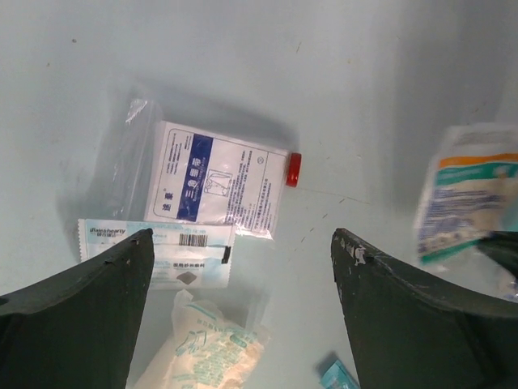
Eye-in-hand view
The horizontal direction the barcode packet at (193, 246) must move in the image to reach the red cap at (295, 157) is right.
Sliding the barcode packet at (193, 246) over to the red cap at (295, 157) would move it in the image in this vertical direction: up.
